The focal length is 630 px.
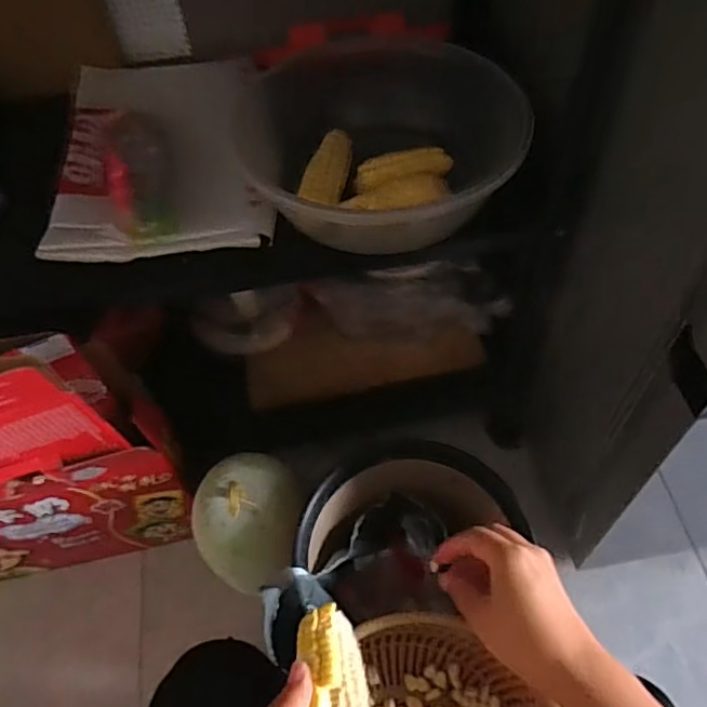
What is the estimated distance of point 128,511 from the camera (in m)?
0.838

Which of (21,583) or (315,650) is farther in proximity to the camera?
(21,583)

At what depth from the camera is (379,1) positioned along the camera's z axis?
2.809 feet

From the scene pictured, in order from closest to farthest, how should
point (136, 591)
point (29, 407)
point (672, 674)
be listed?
point (29, 407) → point (672, 674) → point (136, 591)

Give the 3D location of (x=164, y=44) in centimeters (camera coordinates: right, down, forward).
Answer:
(-25.4, -41.5, 84.9)

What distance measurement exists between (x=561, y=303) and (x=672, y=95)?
314mm

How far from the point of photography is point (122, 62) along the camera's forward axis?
33.89 inches

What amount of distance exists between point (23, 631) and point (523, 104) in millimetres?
950

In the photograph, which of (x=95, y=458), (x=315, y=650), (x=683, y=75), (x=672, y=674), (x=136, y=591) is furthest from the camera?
(x=136, y=591)

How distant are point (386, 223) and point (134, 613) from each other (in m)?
0.672

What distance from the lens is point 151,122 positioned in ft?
2.529

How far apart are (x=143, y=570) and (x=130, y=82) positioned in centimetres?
67.6

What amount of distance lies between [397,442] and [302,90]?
0.547 meters

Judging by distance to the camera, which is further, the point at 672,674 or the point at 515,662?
the point at 672,674

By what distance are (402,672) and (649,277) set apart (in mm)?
407

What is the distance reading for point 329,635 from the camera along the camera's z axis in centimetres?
37.6

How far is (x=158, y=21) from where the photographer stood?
82.6cm

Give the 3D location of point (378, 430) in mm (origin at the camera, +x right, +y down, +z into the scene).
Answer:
(41, 124, 1012)

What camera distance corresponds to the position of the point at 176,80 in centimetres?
78.7

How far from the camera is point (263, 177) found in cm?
69.6

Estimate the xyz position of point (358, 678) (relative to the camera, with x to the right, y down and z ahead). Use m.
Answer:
(0.003, 0.189, 0.367)

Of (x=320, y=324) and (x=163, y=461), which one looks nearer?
(x=163, y=461)

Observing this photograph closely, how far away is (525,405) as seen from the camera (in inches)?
37.68
